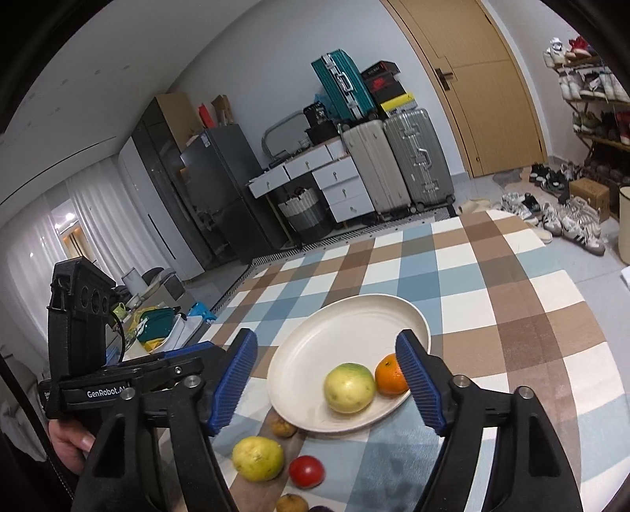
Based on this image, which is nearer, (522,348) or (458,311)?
(522,348)

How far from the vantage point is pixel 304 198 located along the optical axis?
2.198 metres

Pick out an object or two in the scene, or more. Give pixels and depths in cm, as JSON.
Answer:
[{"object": "yellow-green guava", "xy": [349, 388], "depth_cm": 20.9}, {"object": "white plate", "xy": [347, 327], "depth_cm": 35.9}, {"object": "red tomato", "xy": [306, 472], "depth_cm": 16.5}, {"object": "orange", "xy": [389, 374], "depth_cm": 21.7}]

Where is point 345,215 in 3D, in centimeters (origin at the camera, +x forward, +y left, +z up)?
(218.9, -17.7, 52.7)

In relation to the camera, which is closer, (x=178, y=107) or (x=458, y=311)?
(x=458, y=311)

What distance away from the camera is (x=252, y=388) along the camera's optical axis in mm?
329

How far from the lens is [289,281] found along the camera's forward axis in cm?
60.4

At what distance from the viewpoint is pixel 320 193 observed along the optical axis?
7.377 feet

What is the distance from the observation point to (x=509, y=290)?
26.3cm

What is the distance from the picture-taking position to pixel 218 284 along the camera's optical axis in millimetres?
2708

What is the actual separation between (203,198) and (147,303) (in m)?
1.649

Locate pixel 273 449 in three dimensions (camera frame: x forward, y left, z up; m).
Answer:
(0.187, 0.051, -0.173)

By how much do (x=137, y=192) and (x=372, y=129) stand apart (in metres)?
3.587

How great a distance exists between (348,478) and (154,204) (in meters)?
4.000

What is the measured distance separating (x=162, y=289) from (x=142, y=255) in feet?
8.261

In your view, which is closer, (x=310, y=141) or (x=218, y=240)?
(x=310, y=141)

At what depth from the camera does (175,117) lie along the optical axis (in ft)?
6.945

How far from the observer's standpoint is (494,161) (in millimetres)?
1856
